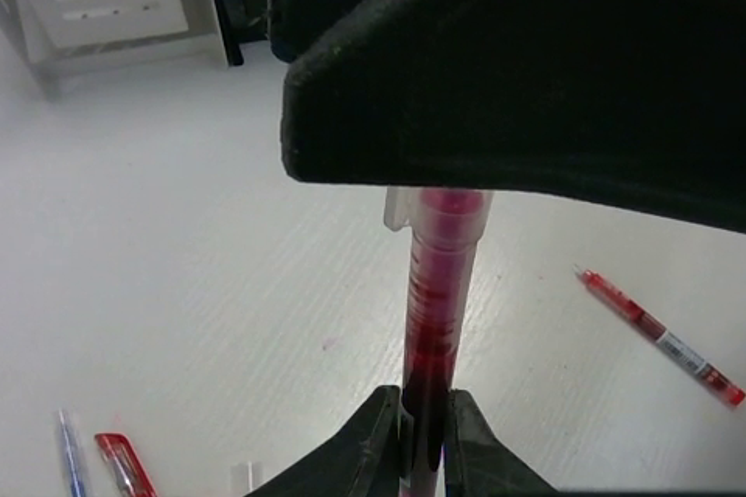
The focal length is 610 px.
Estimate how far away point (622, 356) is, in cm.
35.0
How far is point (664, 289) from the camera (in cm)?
37.1
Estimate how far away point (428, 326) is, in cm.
11.0
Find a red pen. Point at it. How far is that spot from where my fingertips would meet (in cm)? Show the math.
Where the fingertips would meet: at (421, 400), depth ≈ 14.9 cm
Red pen: at (599, 286), depth ≈ 36.1 cm
Ahead = object depth - fingertip depth = 36.1 - 14.9 = 21.2 cm
Right of the fingertips ≈ 9.7 cm
Down from the fingertips ≈ -4.4 cm
Straight-line distance = √(ahead² + right² + down²) = √(21.2² + 9.7² + (-4.4)²) = 23.7 cm
